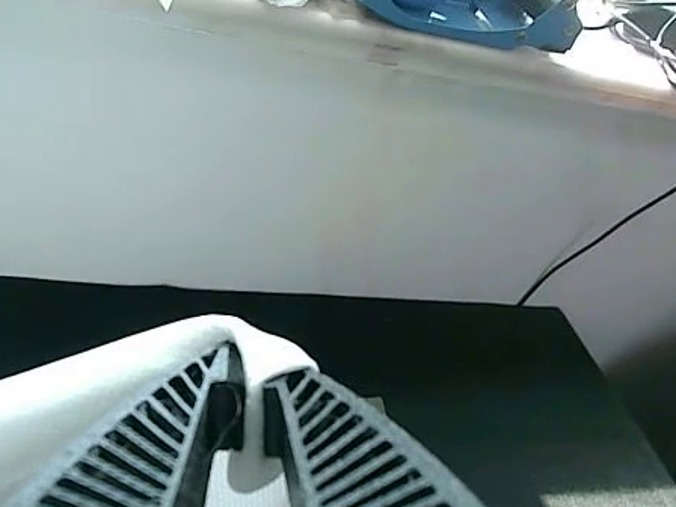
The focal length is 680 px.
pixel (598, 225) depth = 656mm
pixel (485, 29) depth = 485mm
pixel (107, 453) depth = 99mm
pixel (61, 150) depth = 468mm
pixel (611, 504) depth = 553mm
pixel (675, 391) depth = 907mm
